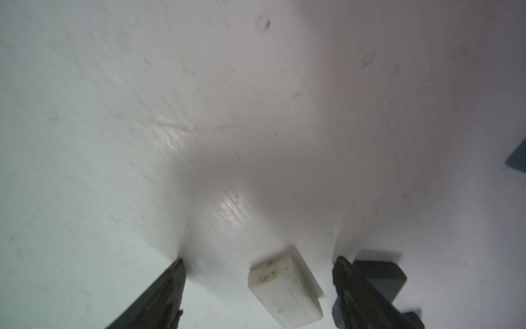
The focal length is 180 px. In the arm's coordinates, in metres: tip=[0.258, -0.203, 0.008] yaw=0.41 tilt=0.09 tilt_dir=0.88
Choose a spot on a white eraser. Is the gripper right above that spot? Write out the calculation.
White eraser: pixel (284, 290)
Spot straight below the gripper: (260, 266)
Gap right in the image ~ 0.012 m
Gap up in the image ~ -0.008 m
Image right, in the arm's axes = (cos(yaw), sin(yaw)) = (cos(0.41), sin(0.41)) = (0.917, 0.399)
Image up, in the arm's axes = (-sin(yaw), cos(yaw)) = (-0.399, 0.917)
Move = gap right * image right + gap up * image up = 0.012 * (0.917, 0.399) + (-0.008) * (-0.399, 0.917) = (0.014, -0.003) m
Target = tip + move = (0.258, -0.203) + (0.014, -0.003) = (0.272, -0.206) m
Distance to move = sqrt(0.014**2 + (-0.003)**2) = 0.014 m
Lined up (within 0.02 m)? 0.014 < 0.02, so yes
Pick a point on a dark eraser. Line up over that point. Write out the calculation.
Dark eraser: pixel (382, 276)
Spot straight below the gripper: (260, 266)
Gap right in the image ~ 0.061 m
Gap up in the image ~ -0.003 m
Image right, in the arm's axes = (cos(yaw), sin(yaw)) = (cos(0.41), sin(0.41)) = (0.917, 0.399)
Image up, in the arm's axes = (-sin(yaw), cos(yaw)) = (-0.399, 0.917)
Move = gap right * image right + gap up * image up = 0.061 * (0.917, 0.399) + (-0.003) * (-0.399, 0.917) = (0.057, 0.022) m
Target = tip + move = (0.258, -0.203) + (0.057, 0.022) = (0.315, -0.181) m
Distance to move = sqrt(0.057**2 + 0.022**2) = 0.061 m
Lined up already (within 0.02 m)? 0.061 >= 0.02, so no
